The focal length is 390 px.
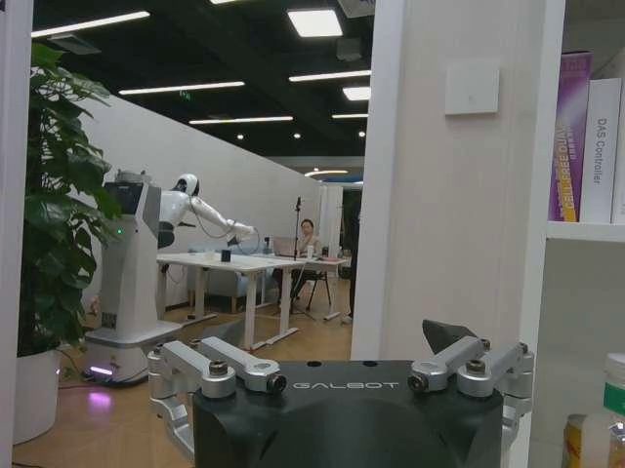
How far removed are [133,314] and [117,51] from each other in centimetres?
552.3

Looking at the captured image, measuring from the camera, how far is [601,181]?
17.31 inches

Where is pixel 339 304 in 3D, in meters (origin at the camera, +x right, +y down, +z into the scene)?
(0.375, 0.976, 5.666)

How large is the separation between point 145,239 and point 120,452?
1.218 meters

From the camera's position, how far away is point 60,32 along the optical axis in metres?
5.205

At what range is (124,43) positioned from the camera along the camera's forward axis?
242.55 inches

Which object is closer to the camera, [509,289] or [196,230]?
[509,289]

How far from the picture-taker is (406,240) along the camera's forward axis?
710 millimetres

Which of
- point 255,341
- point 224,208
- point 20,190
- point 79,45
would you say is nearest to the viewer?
point 20,190

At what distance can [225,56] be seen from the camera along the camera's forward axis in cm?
557.5

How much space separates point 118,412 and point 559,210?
2.325 m

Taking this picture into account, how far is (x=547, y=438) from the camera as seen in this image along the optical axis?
24.10 inches

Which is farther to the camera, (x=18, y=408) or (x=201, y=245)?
(x=201, y=245)

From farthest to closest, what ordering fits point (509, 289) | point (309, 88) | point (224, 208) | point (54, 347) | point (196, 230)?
point (309, 88) → point (224, 208) → point (196, 230) → point (54, 347) → point (509, 289)

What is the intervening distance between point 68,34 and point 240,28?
8.362ft

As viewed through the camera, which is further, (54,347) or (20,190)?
(54,347)

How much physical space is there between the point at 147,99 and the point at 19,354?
22.557 feet

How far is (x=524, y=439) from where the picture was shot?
1.385 ft

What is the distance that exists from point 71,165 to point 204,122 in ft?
19.771

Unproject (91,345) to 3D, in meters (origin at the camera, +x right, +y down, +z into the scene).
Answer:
(-1.391, 0.671, 2.381)

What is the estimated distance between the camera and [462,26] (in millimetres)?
673

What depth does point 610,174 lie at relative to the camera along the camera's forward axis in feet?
1.428

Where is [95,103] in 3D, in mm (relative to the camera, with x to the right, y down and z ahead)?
(-2027, -1252, 3532)
